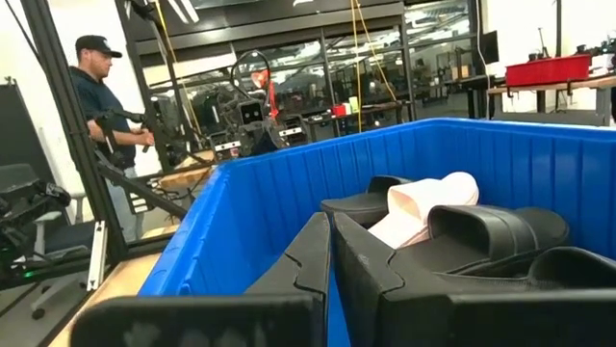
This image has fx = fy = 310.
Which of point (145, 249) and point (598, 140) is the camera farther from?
point (145, 249)
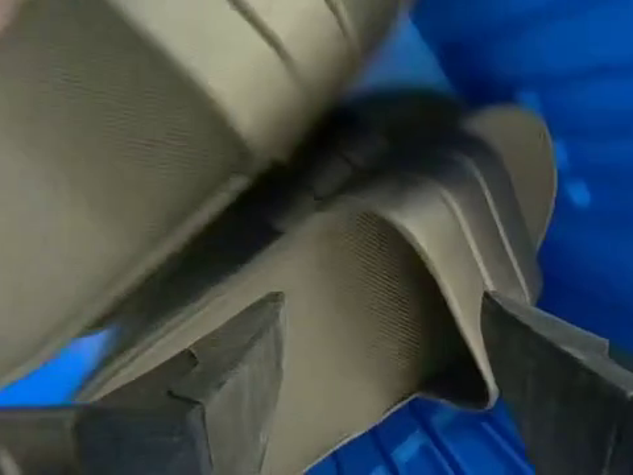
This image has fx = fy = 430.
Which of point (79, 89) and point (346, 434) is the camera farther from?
point (346, 434)
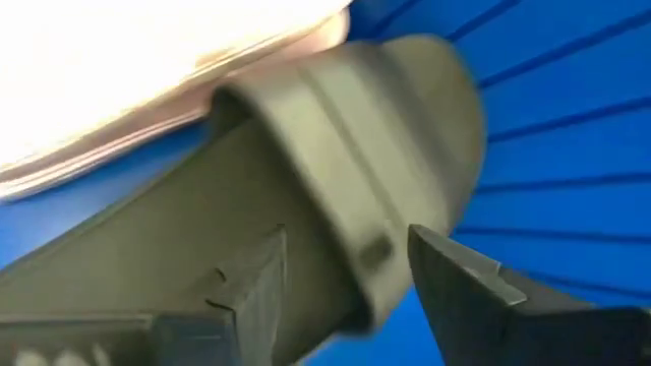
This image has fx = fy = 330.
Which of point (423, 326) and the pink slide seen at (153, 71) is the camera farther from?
point (423, 326)
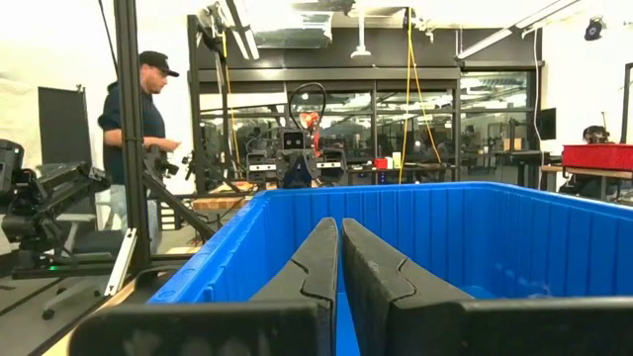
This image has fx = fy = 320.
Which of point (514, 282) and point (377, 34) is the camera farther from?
point (377, 34)
